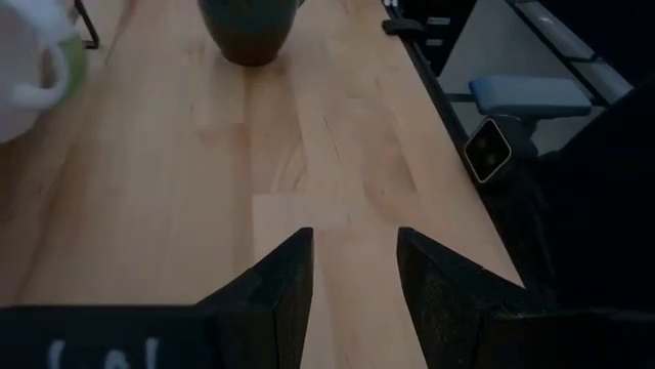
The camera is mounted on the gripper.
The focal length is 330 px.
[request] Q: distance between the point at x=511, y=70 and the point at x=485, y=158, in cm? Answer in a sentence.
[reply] Measured in 3D, the distance from the point at x=511, y=70 to the point at x=485, y=158 is 199.0 cm.
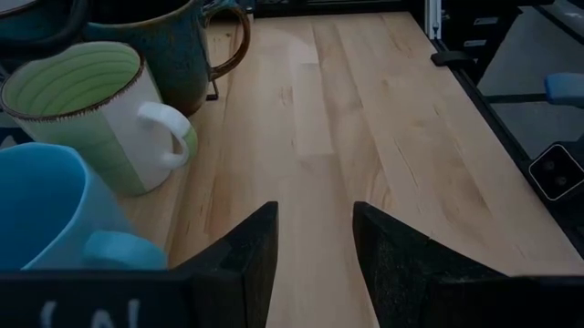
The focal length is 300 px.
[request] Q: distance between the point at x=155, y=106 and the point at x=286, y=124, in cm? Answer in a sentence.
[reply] Measured in 3D, the distance from the point at x=155, y=106 to the point at x=286, y=124 is 19.8 cm.
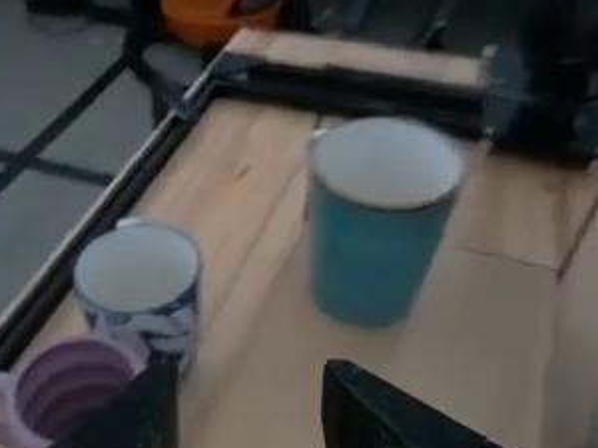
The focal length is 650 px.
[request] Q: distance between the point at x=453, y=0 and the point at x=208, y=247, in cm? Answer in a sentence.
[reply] Measured in 3D, the distance from the point at x=453, y=0 to the point at x=208, y=247 is 283.0 cm.
